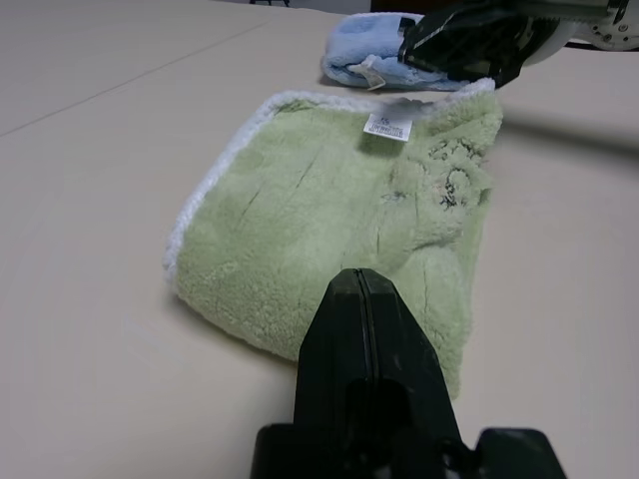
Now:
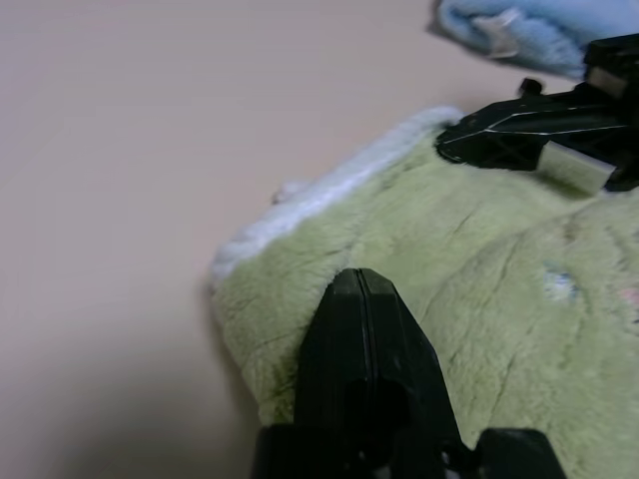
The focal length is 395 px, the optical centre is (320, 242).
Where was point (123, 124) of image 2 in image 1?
[106, 198]
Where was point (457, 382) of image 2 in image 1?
hidden
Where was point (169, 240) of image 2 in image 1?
[154, 258]
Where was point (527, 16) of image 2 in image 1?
[382, 57]
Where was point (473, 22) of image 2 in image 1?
[349, 68]
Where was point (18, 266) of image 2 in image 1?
[58, 295]
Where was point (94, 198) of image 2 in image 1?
[98, 245]
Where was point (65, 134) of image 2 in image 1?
[67, 213]
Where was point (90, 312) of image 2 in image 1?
[112, 308]
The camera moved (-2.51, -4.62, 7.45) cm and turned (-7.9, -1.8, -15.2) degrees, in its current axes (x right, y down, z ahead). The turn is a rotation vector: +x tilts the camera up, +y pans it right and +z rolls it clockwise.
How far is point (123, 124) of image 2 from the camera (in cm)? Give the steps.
In image 1: (106, 198)
Lens distortion: small
Corrected for the turn = (106, 198) rotated by (7.9, 1.8, 15.2) degrees = (141, 89)
Disparity in y = 89 - 124 = -35 px
Pixels from centre = 89 - 242 = -153 px
Depth = (focal length × move down - pixels from centre × move ahead) / disparity = (395 × (-4.62) - (-153) × 7.45) / (-35) = (-1824.9 - (-1139.85)) / (-35) = -685.05 / (-35) = 19.6 cm
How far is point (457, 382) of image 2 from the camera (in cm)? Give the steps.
In image 1: hidden, so can't triangulate
Depth by eye ≈ 12.6 cm
